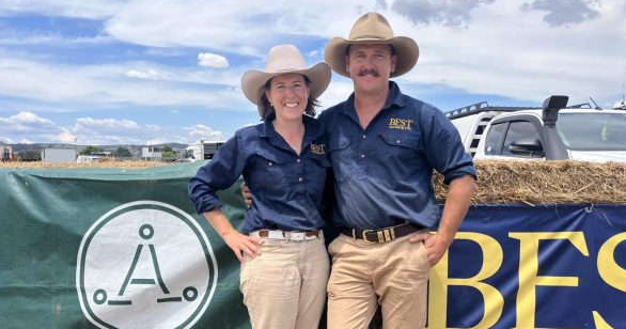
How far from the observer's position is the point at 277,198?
2.94m

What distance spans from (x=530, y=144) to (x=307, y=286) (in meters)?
3.66

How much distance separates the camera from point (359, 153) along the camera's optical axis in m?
2.98

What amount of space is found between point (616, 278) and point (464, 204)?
1.60 meters

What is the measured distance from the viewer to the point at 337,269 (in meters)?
3.04

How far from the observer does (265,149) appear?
9.71 ft

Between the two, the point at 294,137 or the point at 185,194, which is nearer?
the point at 294,137

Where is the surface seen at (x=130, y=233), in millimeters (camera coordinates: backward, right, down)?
(-3752, -1273, 481)

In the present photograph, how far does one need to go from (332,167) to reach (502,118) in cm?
498

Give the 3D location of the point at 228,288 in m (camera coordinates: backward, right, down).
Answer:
(-3.76, -0.59, 0.87)

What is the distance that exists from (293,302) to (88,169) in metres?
2.09

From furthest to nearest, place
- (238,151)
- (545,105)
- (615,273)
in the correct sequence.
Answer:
1. (545,105)
2. (615,273)
3. (238,151)

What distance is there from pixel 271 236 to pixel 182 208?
1087 millimetres

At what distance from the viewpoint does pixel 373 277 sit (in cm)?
297

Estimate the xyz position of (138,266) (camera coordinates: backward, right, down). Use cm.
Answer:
(-376, -122, 71)

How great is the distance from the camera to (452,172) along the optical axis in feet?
9.45

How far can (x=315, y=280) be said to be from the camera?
296 cm

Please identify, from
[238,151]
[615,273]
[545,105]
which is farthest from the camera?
[545,105]

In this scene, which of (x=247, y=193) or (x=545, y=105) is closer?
(x=247, y=193)

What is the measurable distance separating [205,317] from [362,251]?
1429 mm

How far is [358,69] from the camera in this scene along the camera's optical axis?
3.00m

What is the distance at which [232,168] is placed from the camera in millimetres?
3001

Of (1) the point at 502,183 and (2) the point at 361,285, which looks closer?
(2) the point at 361,285
